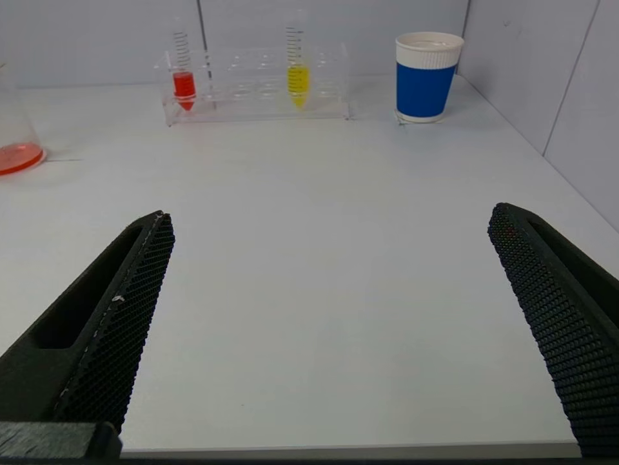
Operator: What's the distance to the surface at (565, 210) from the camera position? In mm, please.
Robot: Its depth is about 376 millimeters.
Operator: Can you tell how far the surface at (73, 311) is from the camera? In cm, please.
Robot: It's roughly 8.6 centimeters from the lens.
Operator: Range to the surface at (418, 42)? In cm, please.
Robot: I'd say 51.9 centimeters.
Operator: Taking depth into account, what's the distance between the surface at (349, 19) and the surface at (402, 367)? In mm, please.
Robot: ~555 millimeters
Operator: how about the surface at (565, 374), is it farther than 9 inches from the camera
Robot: No
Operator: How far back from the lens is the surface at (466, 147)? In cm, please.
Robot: 47.6 centimeters.
